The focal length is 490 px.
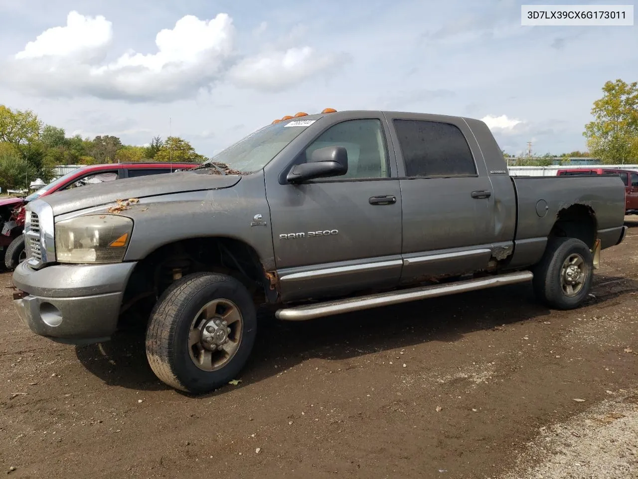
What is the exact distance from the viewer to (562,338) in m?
4.61

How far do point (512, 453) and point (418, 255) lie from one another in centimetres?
192

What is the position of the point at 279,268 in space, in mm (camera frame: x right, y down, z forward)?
(-297, 219, 3697)

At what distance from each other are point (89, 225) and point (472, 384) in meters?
2.85

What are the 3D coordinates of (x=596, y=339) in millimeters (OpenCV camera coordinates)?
(2579, 929, 4582)

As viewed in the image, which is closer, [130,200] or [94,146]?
[130,200]

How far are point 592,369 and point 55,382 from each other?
13.5ft

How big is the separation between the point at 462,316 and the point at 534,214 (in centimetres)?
129

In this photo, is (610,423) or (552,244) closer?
(610,423)

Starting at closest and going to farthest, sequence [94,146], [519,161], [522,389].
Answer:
[522,389] → [519,161] → [94,146]

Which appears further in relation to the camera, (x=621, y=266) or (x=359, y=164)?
(x=621, y=266)

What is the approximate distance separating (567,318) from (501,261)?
1020 mm

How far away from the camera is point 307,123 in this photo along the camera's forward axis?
412 cm

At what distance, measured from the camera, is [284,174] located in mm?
3744

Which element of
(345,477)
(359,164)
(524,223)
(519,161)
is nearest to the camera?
(345,477)

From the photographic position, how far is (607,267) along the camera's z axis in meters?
8.09

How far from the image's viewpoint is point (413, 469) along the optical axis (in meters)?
2.57

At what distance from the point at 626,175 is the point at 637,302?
11.6m

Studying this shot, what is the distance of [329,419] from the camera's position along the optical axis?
122 inches

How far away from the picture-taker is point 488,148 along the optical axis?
16.3 feet

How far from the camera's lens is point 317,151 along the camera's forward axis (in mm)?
3709

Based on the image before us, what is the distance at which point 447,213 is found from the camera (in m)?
4.39

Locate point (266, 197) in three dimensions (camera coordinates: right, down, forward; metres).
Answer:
(-0.39, -0.31, 3.63)
